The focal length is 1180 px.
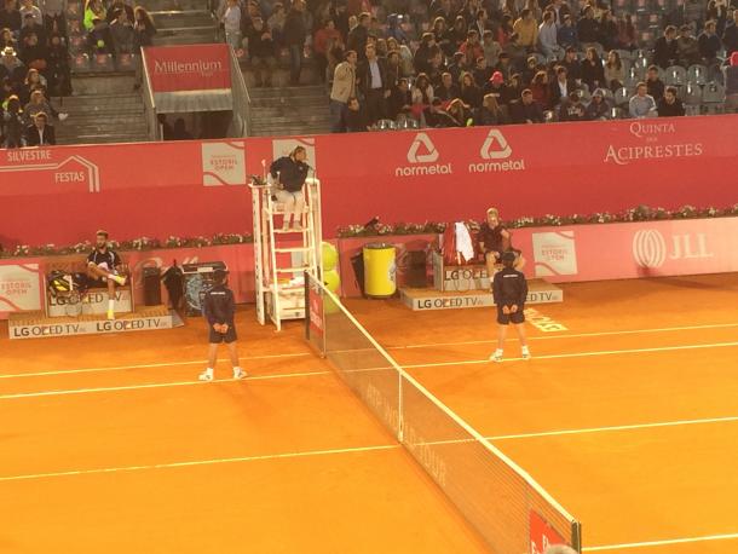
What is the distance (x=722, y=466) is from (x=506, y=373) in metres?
4.98

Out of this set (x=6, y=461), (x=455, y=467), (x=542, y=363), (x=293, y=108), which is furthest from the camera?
(x=293, y=108)

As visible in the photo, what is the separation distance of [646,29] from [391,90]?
33.9 feet

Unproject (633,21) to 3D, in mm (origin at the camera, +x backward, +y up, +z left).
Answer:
(-33031, 7145, -7382)

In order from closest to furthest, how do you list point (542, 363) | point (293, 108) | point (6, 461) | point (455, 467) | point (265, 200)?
point (455, 467) → point (6, 461) → point (542, 363) → point (265, 200) → point (293, 108)

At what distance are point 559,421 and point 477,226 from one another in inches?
383

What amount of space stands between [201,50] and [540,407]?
45.8ft

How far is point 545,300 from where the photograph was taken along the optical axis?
23.1m

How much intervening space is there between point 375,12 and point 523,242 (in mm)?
9126

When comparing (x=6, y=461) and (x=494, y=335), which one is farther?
(x=494, y=335)

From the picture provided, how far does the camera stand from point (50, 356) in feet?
65.1

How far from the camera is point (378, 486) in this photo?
12695mm

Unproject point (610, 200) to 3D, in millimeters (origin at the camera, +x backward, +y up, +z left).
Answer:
(-26266, 1706, -5359)

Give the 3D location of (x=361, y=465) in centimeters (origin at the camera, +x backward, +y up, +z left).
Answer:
(-1345, -214, 9)

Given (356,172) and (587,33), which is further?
(587,33)

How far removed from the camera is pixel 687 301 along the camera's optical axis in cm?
2269

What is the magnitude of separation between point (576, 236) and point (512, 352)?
6.81 meters

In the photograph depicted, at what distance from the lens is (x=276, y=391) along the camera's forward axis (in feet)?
55.5

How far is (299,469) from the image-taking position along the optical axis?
43.8ft

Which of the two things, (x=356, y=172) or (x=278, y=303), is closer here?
(x=278, y=303)

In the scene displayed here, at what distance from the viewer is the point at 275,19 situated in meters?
28.4

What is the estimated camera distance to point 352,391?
55.0ft

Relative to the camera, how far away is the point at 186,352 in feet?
64.8
